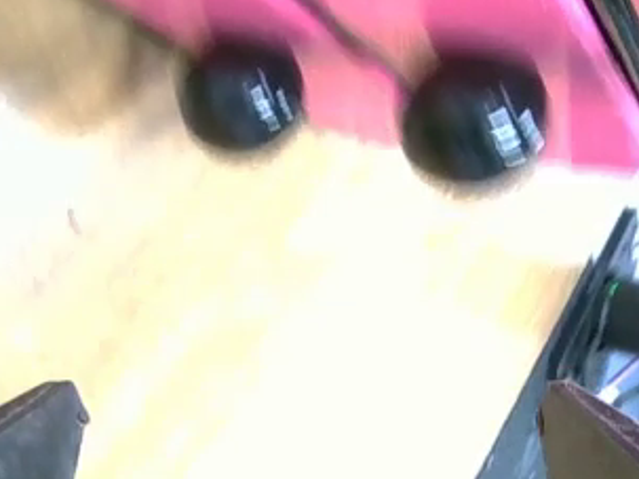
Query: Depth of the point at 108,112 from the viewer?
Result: 0.210 meters.
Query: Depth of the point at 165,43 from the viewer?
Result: 0.221 meters.
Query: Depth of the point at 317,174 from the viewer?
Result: 0.293 meters.
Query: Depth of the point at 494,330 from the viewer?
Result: 0.473 meters.
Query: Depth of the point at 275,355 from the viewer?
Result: 0.289 meters.
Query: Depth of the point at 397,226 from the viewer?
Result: 0.350 meters.
